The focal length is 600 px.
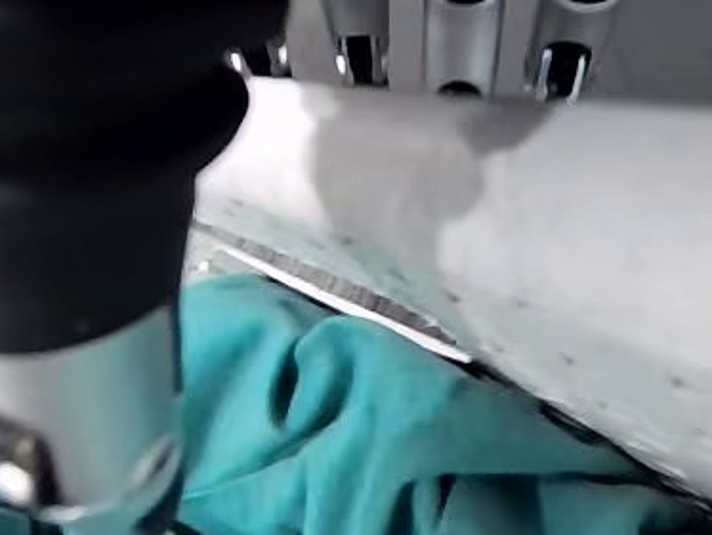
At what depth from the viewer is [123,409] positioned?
3.12 inches

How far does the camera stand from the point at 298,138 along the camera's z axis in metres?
0.142

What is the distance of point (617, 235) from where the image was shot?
86mm

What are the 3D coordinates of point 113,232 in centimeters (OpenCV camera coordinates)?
(-2.4, -0.4, 6.5)

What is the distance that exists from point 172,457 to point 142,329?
25 mm

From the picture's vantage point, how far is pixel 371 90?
0.132 metres

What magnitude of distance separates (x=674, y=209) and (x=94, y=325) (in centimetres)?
7.7

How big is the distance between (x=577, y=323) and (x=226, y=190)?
3.88 inches

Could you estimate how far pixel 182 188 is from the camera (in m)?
0.067

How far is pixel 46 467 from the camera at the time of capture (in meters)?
0.081

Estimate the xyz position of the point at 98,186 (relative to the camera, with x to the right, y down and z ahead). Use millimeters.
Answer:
(-24, -8, 60)

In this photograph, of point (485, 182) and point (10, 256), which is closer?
point (10, 256)

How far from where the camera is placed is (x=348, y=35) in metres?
0.141

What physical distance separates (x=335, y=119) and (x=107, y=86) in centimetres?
8.0

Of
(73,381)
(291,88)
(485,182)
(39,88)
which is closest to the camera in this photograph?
(39,88)

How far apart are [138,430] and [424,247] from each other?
4.8cm

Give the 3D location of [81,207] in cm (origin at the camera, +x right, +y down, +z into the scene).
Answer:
(-2.5, -0.6, 6.0)

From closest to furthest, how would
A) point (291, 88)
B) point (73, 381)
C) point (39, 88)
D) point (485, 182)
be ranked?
point (39, 88), point (73, 381), point (485, 182), point (291, 88)

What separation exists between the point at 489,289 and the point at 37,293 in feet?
0.224

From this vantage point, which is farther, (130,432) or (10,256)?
(130,432)

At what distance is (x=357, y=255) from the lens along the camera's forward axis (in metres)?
0.137

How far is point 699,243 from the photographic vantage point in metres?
0.078

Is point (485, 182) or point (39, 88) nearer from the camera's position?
point (39, 88)
